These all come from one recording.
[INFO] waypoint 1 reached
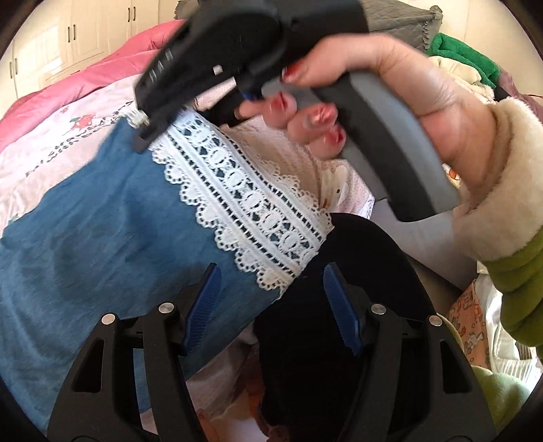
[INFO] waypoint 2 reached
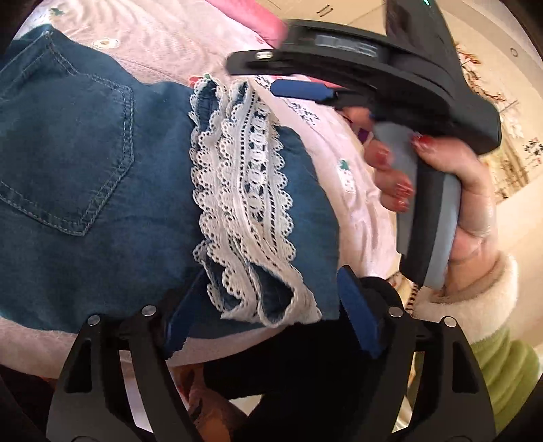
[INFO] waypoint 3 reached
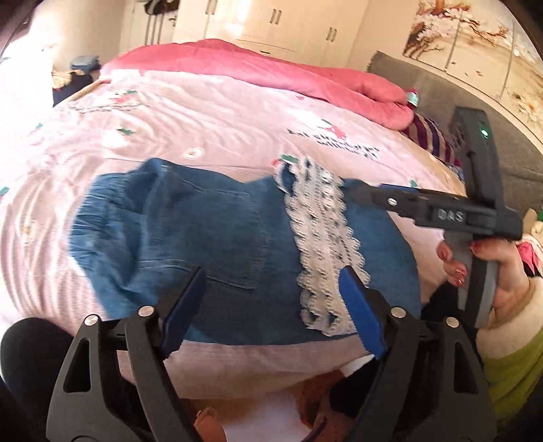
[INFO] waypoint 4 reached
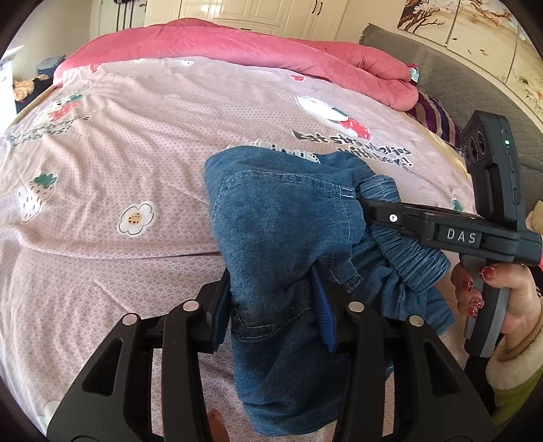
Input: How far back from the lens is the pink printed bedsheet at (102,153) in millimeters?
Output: 171 millimetres
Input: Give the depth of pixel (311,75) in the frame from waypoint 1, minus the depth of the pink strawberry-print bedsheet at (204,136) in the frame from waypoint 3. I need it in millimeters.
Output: -243 millimetres
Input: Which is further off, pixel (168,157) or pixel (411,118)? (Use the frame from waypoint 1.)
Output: pixel (168,157)
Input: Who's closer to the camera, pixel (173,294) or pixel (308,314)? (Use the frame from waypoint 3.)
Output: pixel (173,294)
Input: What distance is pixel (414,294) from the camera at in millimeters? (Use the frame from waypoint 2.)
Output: 674 millimetres
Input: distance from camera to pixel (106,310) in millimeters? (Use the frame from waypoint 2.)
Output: 69 millimetres
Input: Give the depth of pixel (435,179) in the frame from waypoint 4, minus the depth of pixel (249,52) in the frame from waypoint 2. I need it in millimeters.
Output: 209 millimetres
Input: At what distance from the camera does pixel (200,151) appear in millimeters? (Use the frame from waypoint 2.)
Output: 132 millimetres
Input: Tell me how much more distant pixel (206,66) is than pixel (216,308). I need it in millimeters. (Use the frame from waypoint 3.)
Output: 467 millimetres
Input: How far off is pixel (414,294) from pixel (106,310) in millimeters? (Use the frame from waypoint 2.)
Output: 946 millimetres
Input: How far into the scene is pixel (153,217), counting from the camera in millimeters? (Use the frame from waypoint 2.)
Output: 101 millimetres
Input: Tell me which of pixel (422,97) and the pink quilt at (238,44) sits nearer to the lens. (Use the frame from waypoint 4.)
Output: the pink quilt at (238,44)
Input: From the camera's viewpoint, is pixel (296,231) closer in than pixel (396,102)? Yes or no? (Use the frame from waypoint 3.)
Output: yes
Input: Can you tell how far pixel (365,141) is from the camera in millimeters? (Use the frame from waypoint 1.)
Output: 92 millimetres
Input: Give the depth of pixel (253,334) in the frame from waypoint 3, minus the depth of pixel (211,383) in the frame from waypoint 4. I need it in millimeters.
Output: 46 millimetres
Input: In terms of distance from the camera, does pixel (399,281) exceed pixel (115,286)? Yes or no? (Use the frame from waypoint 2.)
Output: yes
